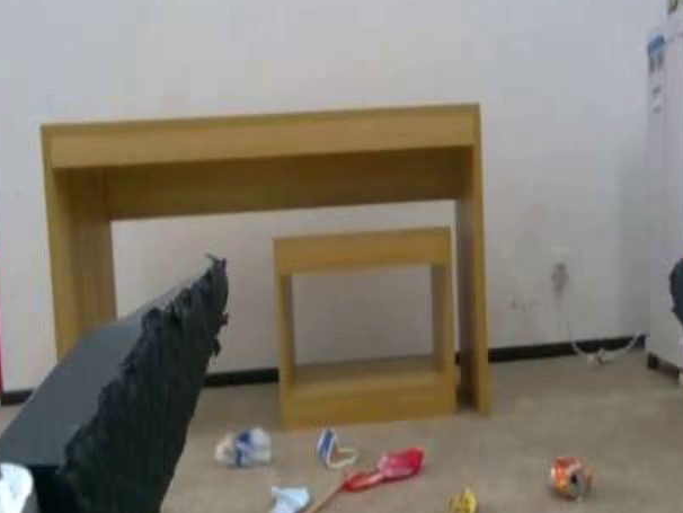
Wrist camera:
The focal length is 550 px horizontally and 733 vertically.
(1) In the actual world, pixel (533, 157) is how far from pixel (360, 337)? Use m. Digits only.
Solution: 0.98
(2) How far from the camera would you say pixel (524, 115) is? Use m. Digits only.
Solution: 2.34
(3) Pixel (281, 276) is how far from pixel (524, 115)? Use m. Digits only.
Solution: 1.25
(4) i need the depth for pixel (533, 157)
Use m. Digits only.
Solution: 2.34
